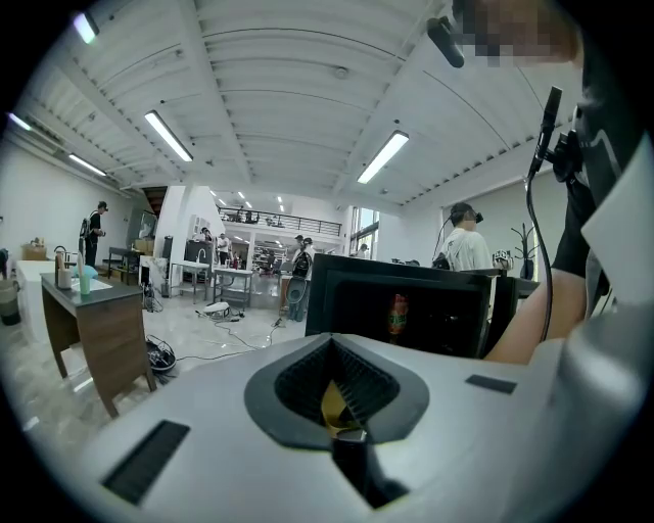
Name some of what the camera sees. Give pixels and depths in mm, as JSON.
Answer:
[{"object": "fridge", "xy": [409, 297], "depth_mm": 369}, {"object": "red can", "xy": [398, 316], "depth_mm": 370}]

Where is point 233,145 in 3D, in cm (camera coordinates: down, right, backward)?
(-176.9, -146.7, -182.9)

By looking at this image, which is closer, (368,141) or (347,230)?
(368,141)

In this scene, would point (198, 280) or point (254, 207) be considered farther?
point (254, 207)

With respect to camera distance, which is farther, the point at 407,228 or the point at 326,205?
the point at 326,205

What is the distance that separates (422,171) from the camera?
222.4 cm

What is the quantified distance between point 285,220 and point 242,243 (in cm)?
158.0

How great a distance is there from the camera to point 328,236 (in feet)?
14.87

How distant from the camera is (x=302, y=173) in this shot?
9.290 ft

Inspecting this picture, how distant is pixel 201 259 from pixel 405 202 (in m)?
4.91

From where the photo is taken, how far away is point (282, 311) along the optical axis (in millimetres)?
2856

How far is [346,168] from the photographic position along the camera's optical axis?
240.5 cm

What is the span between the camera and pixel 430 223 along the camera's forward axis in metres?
2.82

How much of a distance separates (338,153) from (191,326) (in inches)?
134.25

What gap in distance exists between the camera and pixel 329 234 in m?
4.55

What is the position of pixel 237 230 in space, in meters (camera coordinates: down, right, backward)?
(-0.921, -2.824, -4.338)

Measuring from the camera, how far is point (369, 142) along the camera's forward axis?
1839 millimetres

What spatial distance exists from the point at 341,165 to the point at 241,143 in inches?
68.73
